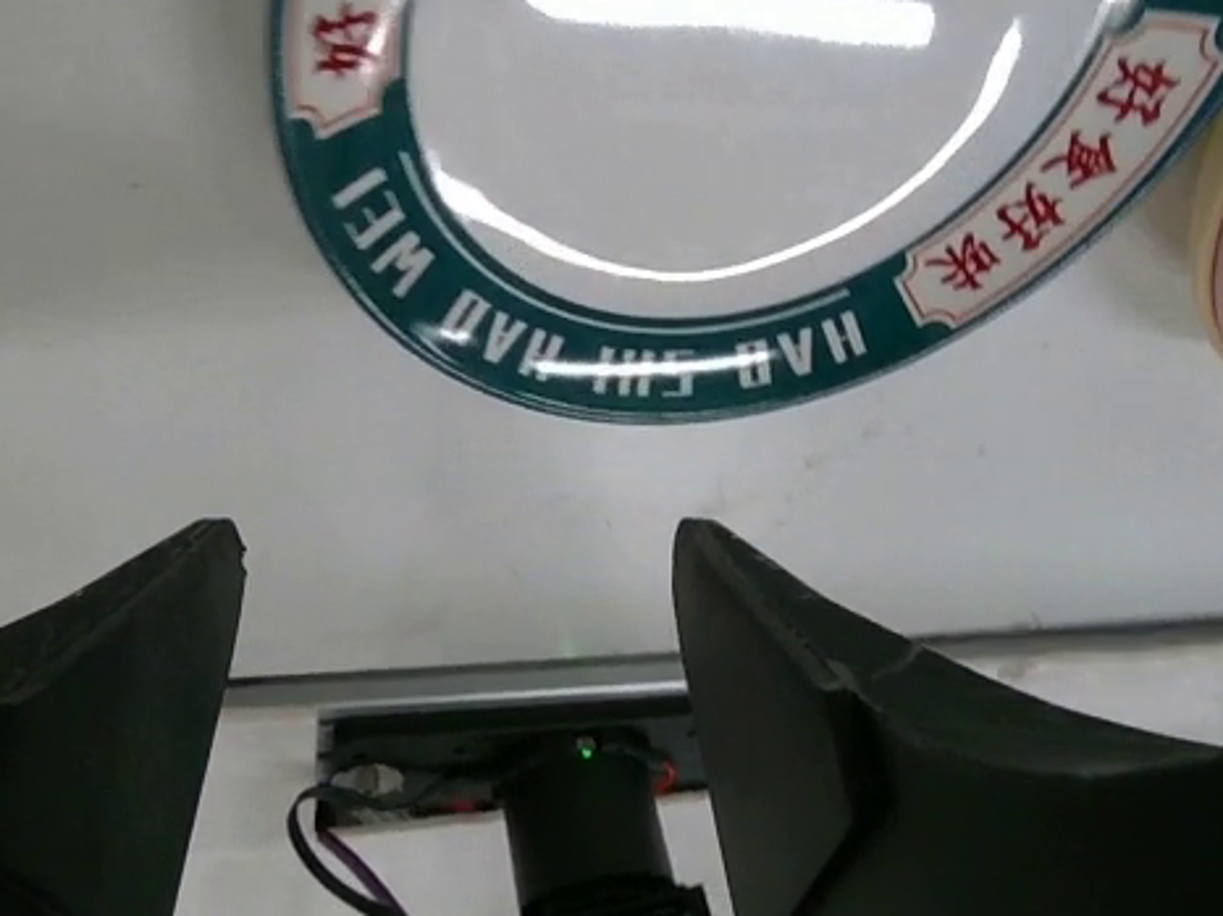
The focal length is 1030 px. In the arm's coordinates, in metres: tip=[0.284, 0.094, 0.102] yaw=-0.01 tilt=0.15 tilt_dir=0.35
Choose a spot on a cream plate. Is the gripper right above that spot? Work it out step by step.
Cream plate: at (688, 98)
Going straight down, the gripper lands at: (404, 237)
Offset right in the image ≈ 0.059 m
Offset up in the image ≈ 0.014 m
Image right, in the arm's axes = (cos(yaw), sin(yaw)) = (cos(-0.01), sin(-0.01)) = (1.000, -0.010)
Image up, in the arm's axes = (-sin(yaw), cos(yaw)) = (0.010, 1.000)
Move = offset right * image right + offset up * image up = 0.059 * (1.000, -0.010) + 0.014 * (0.010, 1.000) = (0.059, 0.013) m
New position = tip + move = (0.284, 0.094) + (0.059, 0.013) = (0.343, 0.107) m
Distance to move = sqrt(0.059^2 + 0.013^2) = 0.060 m
Lined up (within 0.02 m)? 0.060 >= 0.02, so no
